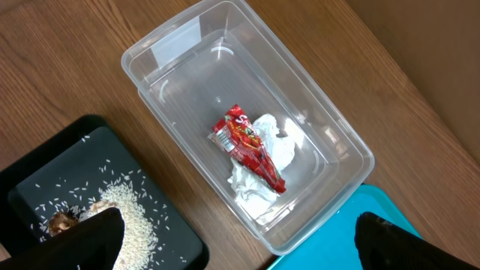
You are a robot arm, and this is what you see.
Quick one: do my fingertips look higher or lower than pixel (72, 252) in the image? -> In the image, the fingertips appear higher than pixel (72, 252).
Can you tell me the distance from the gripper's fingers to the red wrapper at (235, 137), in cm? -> About 24 centimetres straight-line.
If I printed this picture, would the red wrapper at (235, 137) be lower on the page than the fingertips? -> No.
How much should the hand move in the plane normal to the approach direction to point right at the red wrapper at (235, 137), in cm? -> It's 1 centimetre to the left and 8 centimetres down.
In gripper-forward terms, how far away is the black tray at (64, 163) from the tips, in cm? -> Roughly 23 centimetres ahead of the tips.
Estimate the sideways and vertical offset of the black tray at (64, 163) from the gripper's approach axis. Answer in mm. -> In the tool frame, pointing the fingers straight at the black tray at (64, 163) calls for a shift of 262 millimetres to the left and 122 millimetres down.
